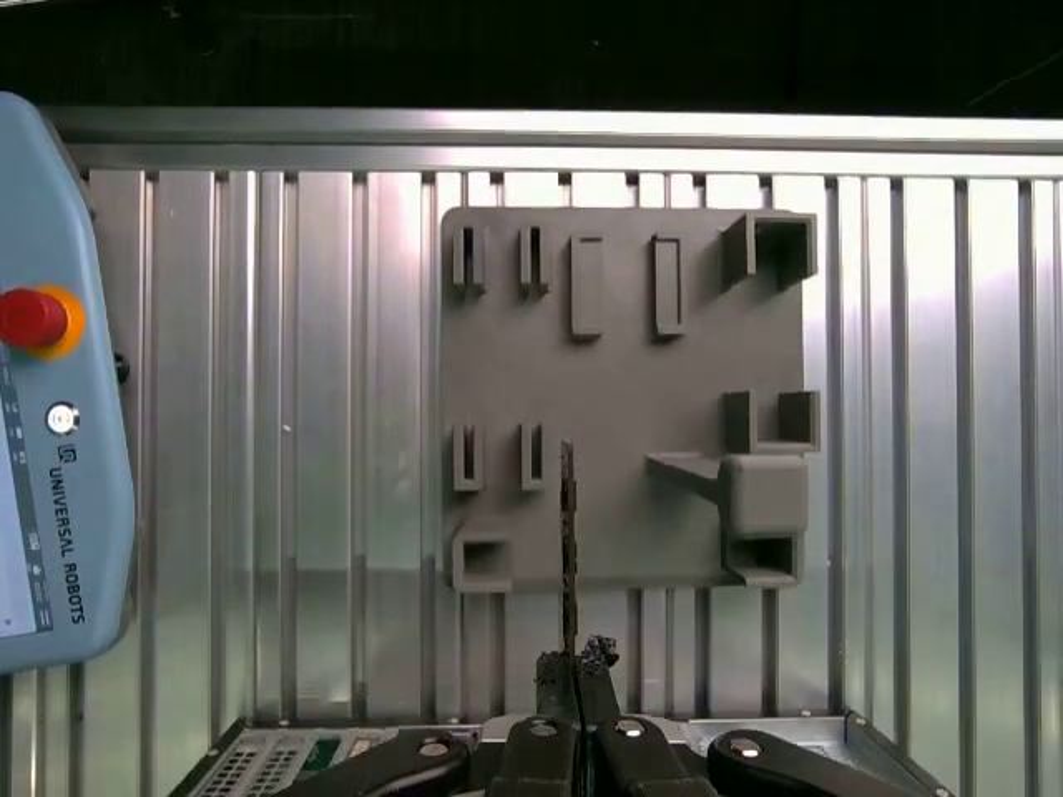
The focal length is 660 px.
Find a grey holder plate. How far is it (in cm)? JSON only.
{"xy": [603, 327], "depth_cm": 37.4}
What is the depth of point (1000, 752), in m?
0.39
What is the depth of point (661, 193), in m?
0.38
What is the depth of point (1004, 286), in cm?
39.1
